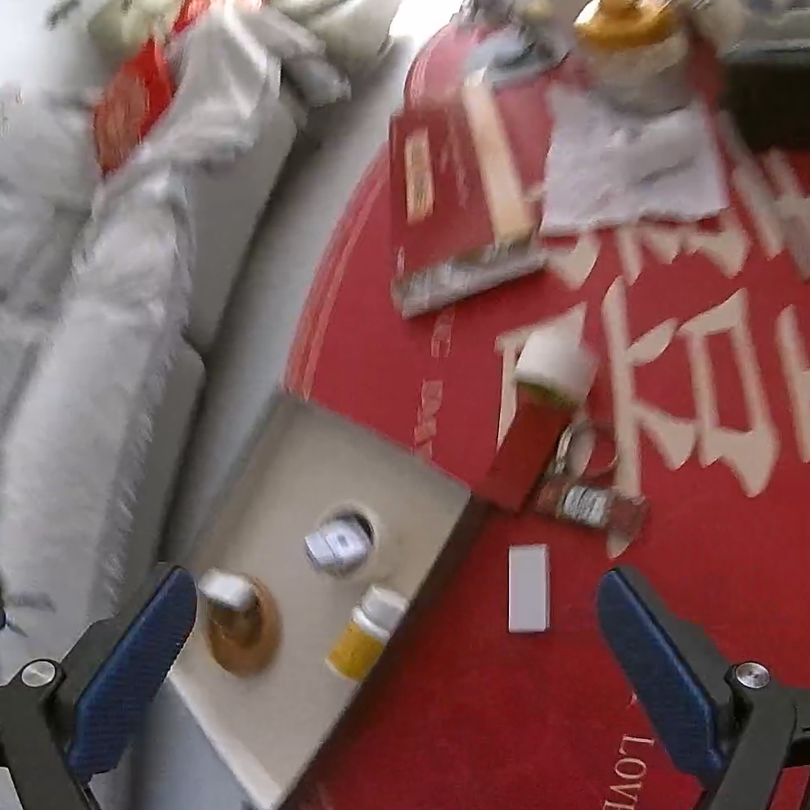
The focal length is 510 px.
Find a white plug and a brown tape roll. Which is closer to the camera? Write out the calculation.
White plug: at (337, 543), depth ≈ 32.0 cm
Brown tape roll: at (243, 634), depth ≈ 35.9 cm
Compare the depths: 32.0 < 35.9
Closer: white plug
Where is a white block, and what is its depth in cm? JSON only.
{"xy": [528, 589], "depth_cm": 26.9}
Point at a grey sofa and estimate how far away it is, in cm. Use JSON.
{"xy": [104, 290], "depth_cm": 88.5}
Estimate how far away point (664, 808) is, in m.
0.185
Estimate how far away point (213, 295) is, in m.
1.088
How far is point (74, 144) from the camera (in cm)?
119.3
